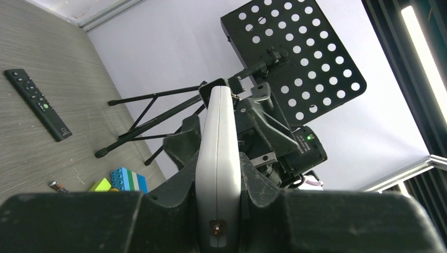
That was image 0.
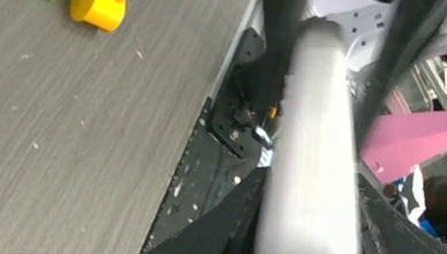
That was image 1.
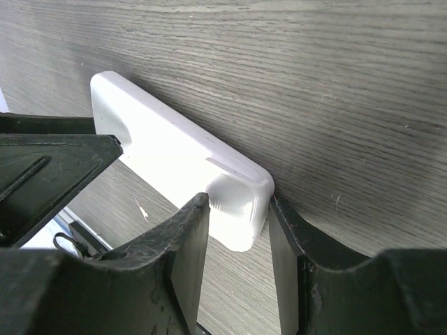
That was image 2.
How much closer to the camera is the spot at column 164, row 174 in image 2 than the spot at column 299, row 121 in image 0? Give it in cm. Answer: 46.7 centimeters
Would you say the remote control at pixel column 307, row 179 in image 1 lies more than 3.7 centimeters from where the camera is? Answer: yes
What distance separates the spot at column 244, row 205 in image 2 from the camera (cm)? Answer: ~14.5 centimeters
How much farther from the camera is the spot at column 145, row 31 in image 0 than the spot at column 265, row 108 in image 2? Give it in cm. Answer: 69.4 centimeters
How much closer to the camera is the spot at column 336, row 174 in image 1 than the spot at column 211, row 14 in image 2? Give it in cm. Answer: 4.2 centimeters
